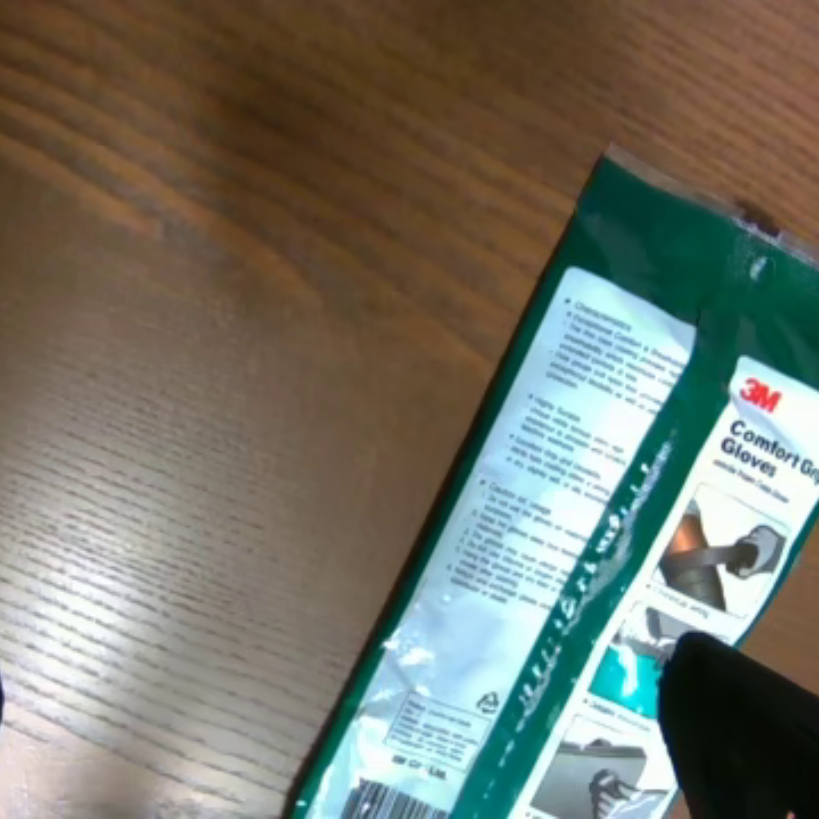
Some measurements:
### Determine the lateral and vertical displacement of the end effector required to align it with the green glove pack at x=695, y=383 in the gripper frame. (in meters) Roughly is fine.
0.13 right, 0.03 down

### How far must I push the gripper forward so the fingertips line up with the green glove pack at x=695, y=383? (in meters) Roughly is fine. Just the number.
0.16

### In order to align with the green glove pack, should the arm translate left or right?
right

